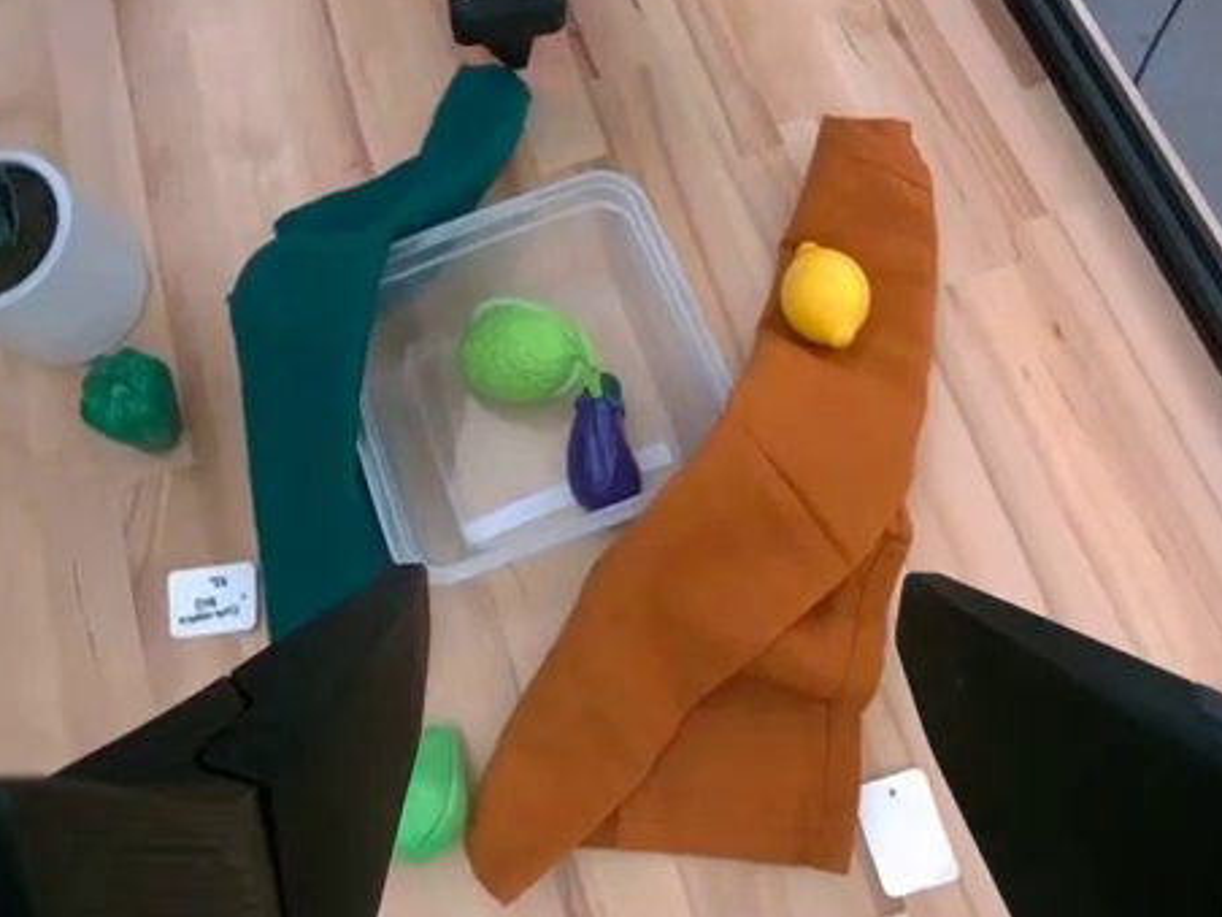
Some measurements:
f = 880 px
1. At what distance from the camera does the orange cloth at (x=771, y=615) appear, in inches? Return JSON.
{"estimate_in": 15.2}
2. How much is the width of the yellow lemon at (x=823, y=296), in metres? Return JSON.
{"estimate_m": 0.049}
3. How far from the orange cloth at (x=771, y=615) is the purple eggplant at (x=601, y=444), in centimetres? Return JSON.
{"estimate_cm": 11.5}
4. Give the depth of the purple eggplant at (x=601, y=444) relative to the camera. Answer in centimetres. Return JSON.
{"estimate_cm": 43.1}
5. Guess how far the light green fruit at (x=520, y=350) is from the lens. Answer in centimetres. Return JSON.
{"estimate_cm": 43.4}
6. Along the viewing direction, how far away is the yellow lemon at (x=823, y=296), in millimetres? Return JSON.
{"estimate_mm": 439}
